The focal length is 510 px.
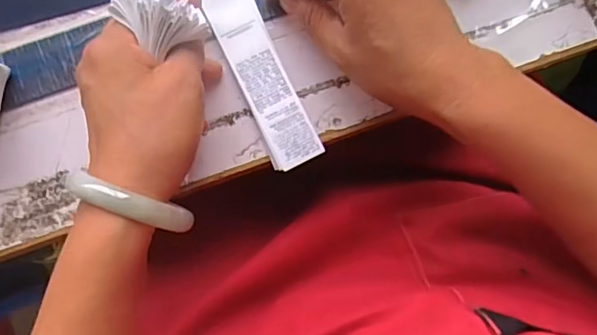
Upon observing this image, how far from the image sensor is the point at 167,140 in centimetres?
25.8

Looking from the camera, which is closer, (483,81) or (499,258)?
(483,81)

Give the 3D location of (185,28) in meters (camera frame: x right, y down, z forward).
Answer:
(-0.063, -0.077, 0.279)

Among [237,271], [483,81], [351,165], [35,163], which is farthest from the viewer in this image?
[351,165]

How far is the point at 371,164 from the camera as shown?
46.7 centimetres

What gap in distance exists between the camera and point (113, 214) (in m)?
0.25

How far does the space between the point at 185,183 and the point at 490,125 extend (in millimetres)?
190

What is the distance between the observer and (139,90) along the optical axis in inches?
10.18

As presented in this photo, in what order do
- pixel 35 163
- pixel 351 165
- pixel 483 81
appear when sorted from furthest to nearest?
pixel 351 165 → pixel 35 163 → pixel 483 81

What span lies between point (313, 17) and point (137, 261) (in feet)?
0.59

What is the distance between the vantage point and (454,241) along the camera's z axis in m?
0.38

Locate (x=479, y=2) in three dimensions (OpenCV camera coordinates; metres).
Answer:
(0.125, -0.115, 0.357)

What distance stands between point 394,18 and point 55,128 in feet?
0.75

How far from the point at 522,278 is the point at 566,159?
0.344 feet

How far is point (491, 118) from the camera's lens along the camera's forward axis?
284 millimetres

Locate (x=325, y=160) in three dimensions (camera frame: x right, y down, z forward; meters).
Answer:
(0.024, -0.007, 0.475)

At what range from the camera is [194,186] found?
0.34 metres

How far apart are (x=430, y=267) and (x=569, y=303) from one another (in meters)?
0.09

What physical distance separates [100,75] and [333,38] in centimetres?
13.7

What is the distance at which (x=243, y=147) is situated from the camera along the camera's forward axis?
34.5 cm

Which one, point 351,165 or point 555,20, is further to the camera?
point 351,165

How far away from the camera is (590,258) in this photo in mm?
329

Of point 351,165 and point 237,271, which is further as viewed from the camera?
point 351,165
